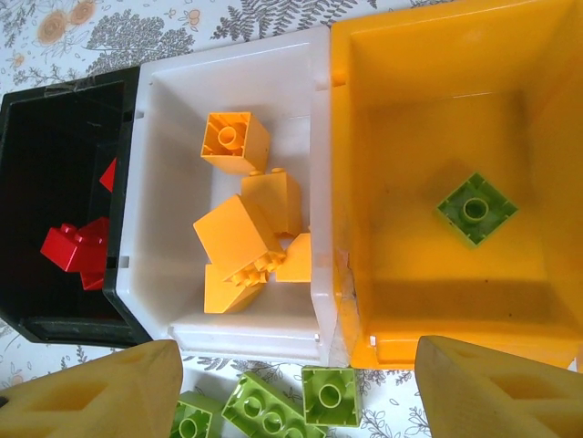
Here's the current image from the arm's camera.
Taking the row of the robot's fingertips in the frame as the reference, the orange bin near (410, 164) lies above it.
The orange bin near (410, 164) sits 17.4 centimeters from the gripper's fingertips.
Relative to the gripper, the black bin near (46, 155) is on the left.
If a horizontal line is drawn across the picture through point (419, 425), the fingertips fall above it.
